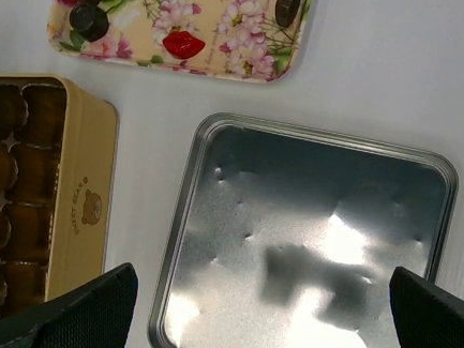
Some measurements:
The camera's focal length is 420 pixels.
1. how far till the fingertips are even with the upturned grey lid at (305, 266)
Roughly 8.7 centimetres ahead of the tips.
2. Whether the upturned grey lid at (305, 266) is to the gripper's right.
Yes
